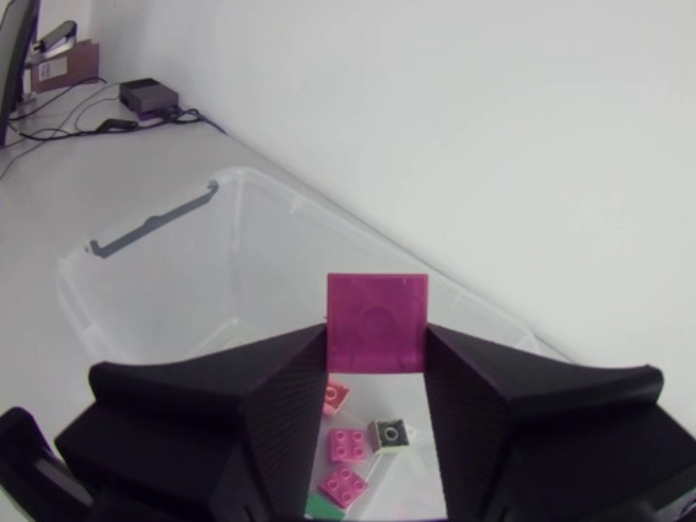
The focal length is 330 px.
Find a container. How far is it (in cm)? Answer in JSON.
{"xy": [148, 231], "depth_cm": 20.0}
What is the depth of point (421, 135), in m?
0.476
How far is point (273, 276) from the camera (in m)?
0.290
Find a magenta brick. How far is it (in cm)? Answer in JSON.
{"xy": [379, 322], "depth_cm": 9.9}
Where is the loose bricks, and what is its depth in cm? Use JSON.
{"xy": [351, 450], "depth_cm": 25.7}
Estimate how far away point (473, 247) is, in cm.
50.4
